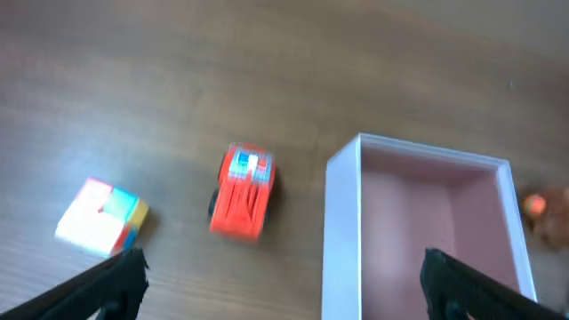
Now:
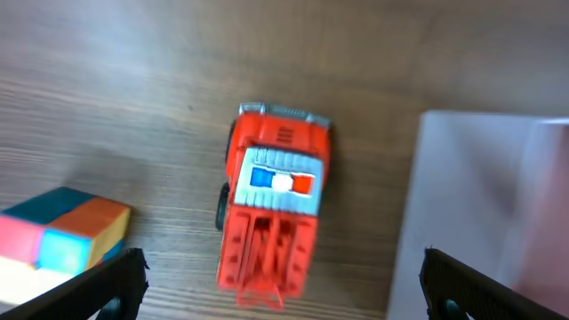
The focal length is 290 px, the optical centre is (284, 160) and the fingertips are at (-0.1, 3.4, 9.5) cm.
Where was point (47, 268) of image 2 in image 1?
[108, 213]
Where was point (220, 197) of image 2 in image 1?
[211, 198]
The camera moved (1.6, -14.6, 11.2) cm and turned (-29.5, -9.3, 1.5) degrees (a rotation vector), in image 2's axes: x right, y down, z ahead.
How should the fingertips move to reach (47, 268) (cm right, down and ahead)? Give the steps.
Same point in image 1: (108, 213)
Lens distortion: small
Corrected for the turn = (108, 213) rotated by (29.5, 9.3, -1.5) degrees = (162, 65)
Disparity in y = 65 − 268 = -203 px
Pixels from centre = 65 − 160 = -95 px
Depth = (focal length × move down − pixels from centre × move ahead) / disparity = (290 × (-14.6) − (-95) × 11.2) / (-203) = (-4234 − (-1064)) / (-203) = -3170 / (-203) = 15.6 cm
Right of the camera ≈ -13.0 cm
Down from the camera ≈ 5.9 cm
Offset = (right, down, depth) − fingertips = (-13.0, 5.9, 15.6) − (-0.1, 3.4, 9.5) = (-12.9, 2.5, 6.1) cm
Between the fingers? no
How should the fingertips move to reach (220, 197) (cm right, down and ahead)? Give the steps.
Same point in image 1: (211, 198)
Lens distortion: small
Corrected for the turn = (211, 198) rotated by (29.5, 9.3, -1.5) degrees = (256, 45)
Disparity in y = 45 − 197 = -152 px
Pixels from centre = 45 − 160 = -115 px
Depth = (focal length × move down − pixels from centre × move ahead) / disparity = (290 × (-14.6) − (-115) × 11.2) / (-152) = (-4234 − (-1288)) / (-152) = -2946 / (-152) = 19.4 cm
Right of the camera = (x − centre x) × depth / focal length = (220 − 284) × 19.4 / 290 = -4.3 cm
Down from the camera = (y − centre y) × depth / focal length = (197 − 160) × 19.4 / 290 = 2.5 cm
Offset = (right, down, depth) − fingertips = (-4.3, 2.5, 19.4) − (-0.1, 3.4, 9.5) = (-4.2, -0.9, 9.9) cm
Between the fingers? no
